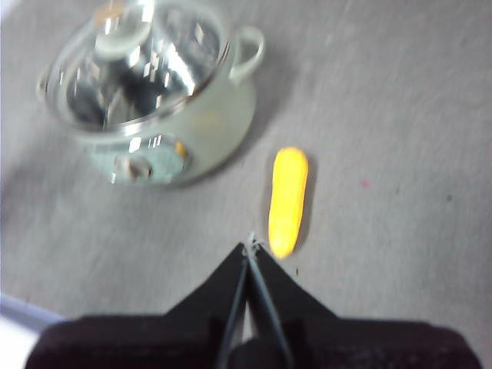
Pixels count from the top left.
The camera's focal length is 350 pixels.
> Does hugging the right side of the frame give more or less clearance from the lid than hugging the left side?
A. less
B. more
B.
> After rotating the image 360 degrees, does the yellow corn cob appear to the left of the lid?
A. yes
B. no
B.
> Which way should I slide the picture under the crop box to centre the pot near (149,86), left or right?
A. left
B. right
B.
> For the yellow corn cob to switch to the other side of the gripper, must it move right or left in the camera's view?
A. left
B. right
A.
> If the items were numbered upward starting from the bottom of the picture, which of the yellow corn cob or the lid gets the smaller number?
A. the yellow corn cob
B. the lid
A.
